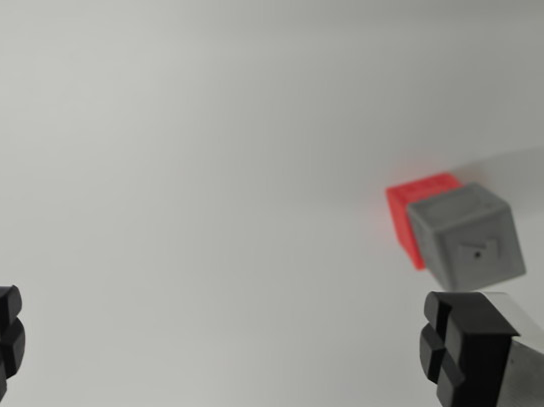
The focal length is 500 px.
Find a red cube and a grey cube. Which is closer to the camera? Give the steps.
Red cube: at (401, 210), depth ≈ 40.6 cm
Grey cube: at (469, 238), depth ≈ 34.7 cm
Comparison: 34.7 < 40.6
Answer: grey cube
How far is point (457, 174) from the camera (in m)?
0.44
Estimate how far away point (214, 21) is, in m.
0.41
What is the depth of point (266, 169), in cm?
44.8
